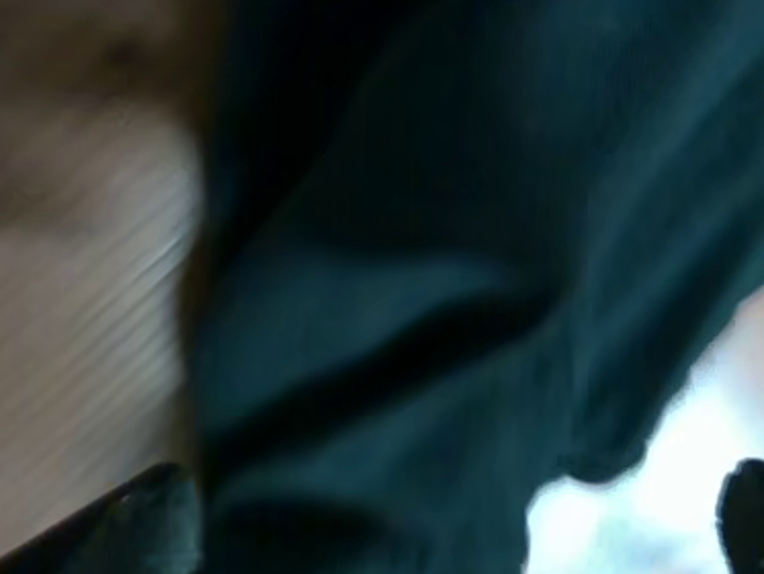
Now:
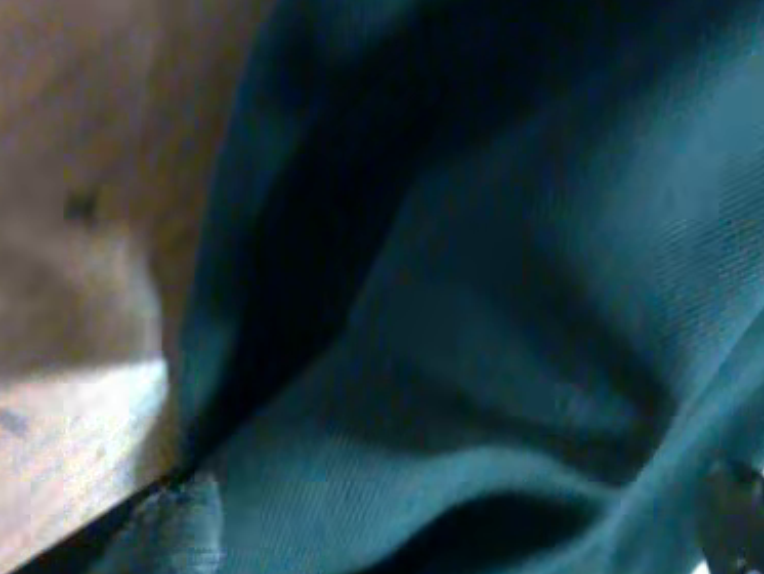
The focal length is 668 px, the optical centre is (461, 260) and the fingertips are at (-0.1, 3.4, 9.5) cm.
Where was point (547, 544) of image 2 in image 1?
[520, 334]
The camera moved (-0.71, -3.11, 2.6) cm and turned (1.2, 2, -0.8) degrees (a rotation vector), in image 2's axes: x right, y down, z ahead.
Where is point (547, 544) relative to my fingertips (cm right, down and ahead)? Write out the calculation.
Match in image 1: (520, 334)
Lens distortion: small
Without the rotation = (520, 334) rotated by (-1.2, -2, 0.8) degrees = (496, 349)
Disparity in y = 349 - 544 = -195 px
Pixels from centre = 349 - 260 = 89 px
Depth = (focal length * move down - pixels from centre * move ahead) / disparity = (668 * (-3.11) - 89 * 2.6) / (-195) = (-2077.48 - 231.4) / (-195) = -2308.88 / (-195) = 11.8 cm
Right of the camera = (x - centre x) * depth / focal length = (547 - 461) * 11.8 / 668 = 1.5 cm
Down from the camera = (y - centre y) * depth / focal length = (544 - 260) * 11.8 / 668 = 5.0 cm
Offset = (right, down, depth) - fingertips = (1.5, 5.0, 11.8) - (-0.1, 3.4, 9.5) = (1.6, 1.6, 2.3) cm
Would the fingertips close on that exact spot? no
